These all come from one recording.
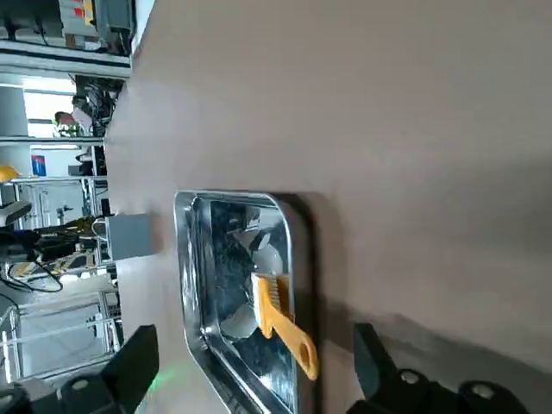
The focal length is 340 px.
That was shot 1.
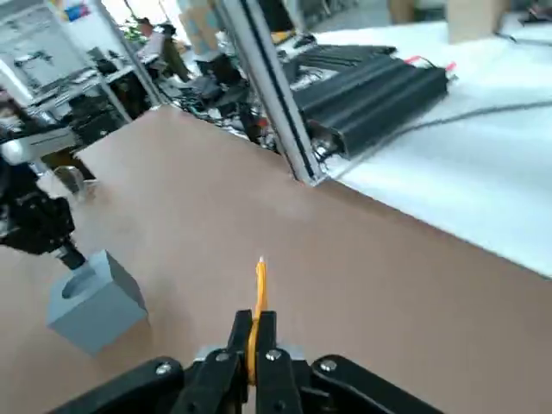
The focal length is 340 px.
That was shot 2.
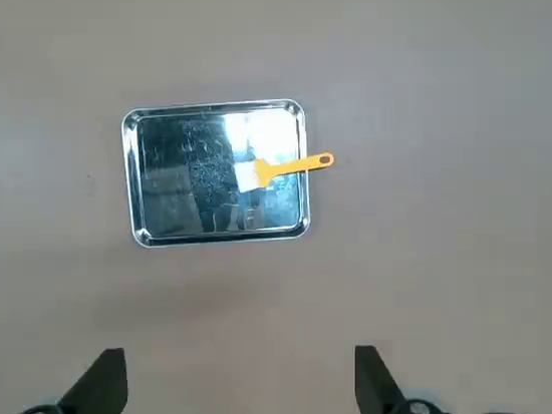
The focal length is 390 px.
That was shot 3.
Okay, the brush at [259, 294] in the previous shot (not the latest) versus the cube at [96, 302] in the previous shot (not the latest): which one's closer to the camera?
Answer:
The brush
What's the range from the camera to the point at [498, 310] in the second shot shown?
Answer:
About 0.300 m
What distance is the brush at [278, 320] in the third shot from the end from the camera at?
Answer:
About 0.212 m
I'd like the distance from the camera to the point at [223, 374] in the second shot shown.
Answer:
About 0.099 m
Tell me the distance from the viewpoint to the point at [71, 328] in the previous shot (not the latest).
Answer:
About 0.418 m
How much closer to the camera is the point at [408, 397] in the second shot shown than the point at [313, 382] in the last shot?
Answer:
0.535 m
